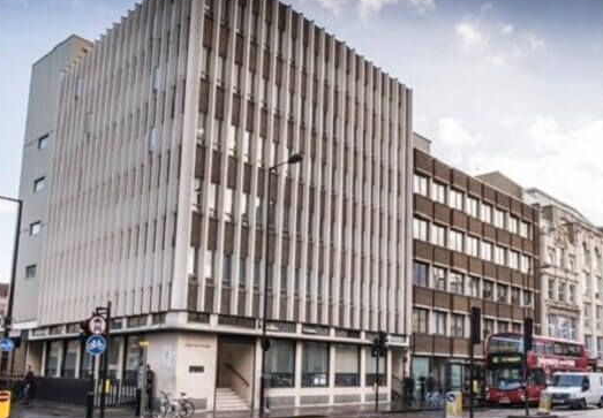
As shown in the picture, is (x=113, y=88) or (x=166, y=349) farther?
(x=113, y=88)

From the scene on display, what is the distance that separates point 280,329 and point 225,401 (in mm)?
4778

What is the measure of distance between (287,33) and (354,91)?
265 inches

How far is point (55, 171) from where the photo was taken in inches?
1887

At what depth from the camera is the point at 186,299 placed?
110 feet

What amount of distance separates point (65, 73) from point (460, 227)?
97.5 ft

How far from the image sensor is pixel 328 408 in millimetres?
38079

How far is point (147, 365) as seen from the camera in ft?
104

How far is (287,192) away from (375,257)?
28.5 feet

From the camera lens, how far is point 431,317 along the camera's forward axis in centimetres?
5192

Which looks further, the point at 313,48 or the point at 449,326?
the point at 449,326

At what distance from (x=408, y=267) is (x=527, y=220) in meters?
21.5

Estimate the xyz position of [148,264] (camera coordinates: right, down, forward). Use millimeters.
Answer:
(-7174, 2587, 35861)

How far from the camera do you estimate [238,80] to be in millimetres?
38580

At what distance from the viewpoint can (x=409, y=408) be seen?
128 feet

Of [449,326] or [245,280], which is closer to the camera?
[245,280]

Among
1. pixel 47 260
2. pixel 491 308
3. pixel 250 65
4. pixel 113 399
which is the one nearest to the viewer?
pixel 113 399

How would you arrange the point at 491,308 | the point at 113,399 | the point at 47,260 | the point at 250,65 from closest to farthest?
the point at 113,399 → the point at 250,65 → the point at 47,260 → the point at 491,308

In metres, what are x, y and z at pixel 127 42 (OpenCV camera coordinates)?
(-9.72, -9.33, 42.44)

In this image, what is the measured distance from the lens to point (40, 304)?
46.3 metres

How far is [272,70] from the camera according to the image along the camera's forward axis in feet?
134

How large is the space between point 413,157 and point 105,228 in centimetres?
2180

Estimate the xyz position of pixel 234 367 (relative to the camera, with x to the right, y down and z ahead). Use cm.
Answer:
(-328, 779, 3779)
